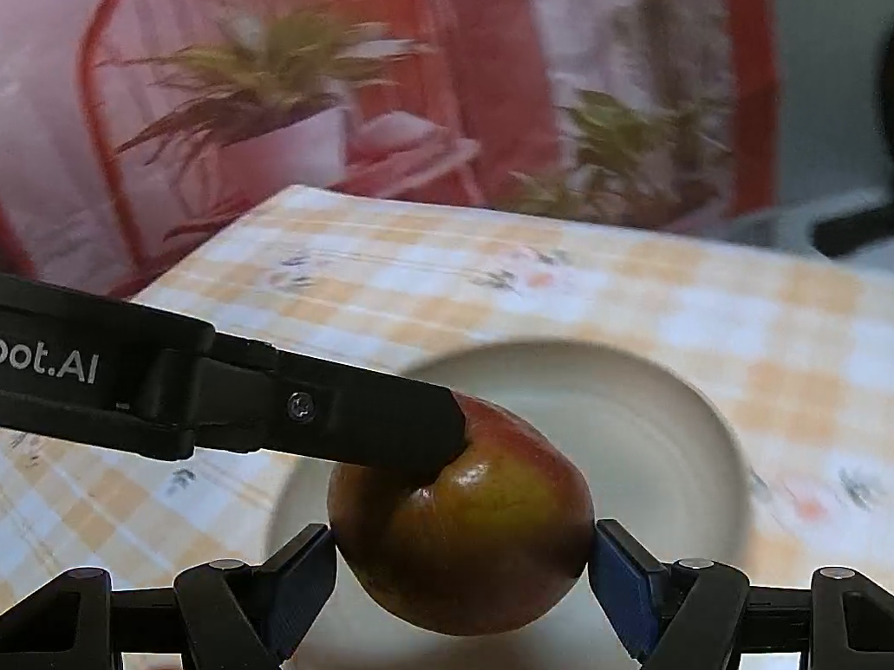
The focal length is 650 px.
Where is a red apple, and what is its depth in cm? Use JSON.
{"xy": [474, 551], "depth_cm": 12.5}
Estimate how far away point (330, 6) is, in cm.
58.9
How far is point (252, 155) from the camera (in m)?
0.652
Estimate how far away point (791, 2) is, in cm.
100.5
